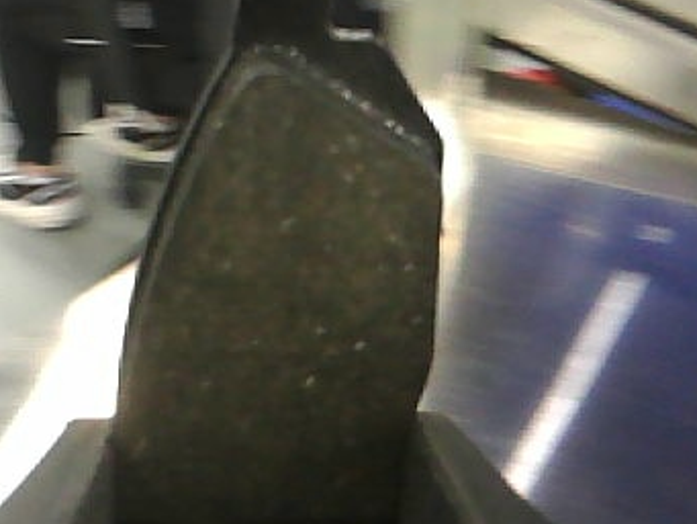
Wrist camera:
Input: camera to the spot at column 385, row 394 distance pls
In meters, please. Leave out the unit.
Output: 0.117
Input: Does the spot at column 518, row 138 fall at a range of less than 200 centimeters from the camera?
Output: Yes
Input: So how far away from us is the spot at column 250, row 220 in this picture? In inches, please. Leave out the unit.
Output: 4.3
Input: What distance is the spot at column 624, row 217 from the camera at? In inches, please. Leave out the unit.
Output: 24.2
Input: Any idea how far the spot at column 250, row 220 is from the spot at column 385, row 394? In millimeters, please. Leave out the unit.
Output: 26
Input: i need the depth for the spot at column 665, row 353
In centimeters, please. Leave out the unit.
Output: 51.8
